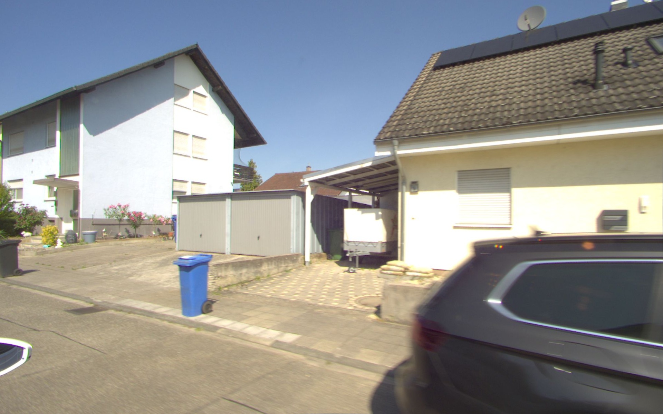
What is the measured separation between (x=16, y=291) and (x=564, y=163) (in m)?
11.8

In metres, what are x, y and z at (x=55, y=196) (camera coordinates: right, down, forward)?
(-15.17, -0.86, 18.58)

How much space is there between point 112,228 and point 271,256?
10952mm

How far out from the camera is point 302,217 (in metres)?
10.7

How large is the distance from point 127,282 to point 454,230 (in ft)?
25.9

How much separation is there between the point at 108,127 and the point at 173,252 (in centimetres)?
868

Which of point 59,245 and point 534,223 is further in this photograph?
point 59,245

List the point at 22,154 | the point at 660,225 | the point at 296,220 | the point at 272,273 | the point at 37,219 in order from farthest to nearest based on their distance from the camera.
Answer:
the point at 22,154, the point at 37,219, the point at 296,220, the point at 272,273, the point at 660,225

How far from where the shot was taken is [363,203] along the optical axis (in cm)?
1593

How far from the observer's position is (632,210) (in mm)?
6270

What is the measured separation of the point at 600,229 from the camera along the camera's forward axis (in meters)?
6.55

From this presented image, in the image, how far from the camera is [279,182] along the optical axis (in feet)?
134

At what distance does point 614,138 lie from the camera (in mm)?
6334

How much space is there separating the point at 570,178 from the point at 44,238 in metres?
20.3

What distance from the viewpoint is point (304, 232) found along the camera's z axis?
10747mm

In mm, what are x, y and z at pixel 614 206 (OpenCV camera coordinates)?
(5358, -117, 6438)

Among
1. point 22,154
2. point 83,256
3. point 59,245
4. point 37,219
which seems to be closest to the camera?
point 83,256

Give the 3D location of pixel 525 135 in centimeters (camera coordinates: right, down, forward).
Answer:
(384, -148, 671)

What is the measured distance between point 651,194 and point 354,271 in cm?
624

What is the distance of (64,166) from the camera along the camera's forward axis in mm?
17070

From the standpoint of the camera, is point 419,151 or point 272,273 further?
point 272,273

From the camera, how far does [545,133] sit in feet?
21.4

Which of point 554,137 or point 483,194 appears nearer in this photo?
point 554,137
